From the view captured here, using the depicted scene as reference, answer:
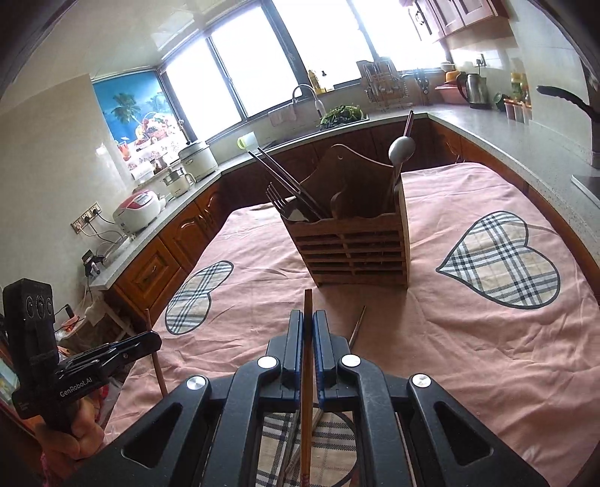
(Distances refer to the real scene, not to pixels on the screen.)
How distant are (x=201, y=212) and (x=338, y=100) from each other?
4.305 feet

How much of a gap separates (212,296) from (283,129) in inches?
68.13

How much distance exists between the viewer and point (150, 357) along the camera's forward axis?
0.353m

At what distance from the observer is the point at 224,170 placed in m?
1.514

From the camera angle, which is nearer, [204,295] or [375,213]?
[375,213]

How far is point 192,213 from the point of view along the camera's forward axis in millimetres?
1280

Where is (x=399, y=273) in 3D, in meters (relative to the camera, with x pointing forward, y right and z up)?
(0.280, 0.122, -0.021)

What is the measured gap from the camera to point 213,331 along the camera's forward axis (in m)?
0.352

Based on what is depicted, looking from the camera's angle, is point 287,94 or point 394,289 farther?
point 287,94

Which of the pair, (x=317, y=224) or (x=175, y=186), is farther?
(x=175, y=186)

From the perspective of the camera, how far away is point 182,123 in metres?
1.947

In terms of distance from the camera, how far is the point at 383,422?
48mm

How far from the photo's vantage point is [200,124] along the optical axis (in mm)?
2008

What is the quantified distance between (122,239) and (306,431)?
1.523 m

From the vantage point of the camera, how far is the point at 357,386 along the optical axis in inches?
2.64

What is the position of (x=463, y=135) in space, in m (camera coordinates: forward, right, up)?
(0.598, 0.569, 0.437)

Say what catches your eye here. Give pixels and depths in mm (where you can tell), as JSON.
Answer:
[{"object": "slatted wooden utensil holder", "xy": [354, 247], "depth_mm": 280}, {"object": "metal chopstick", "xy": [357, 330], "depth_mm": 265}, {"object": "grey counter", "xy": [525, 142]}]

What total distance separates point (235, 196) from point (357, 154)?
5.014 feet
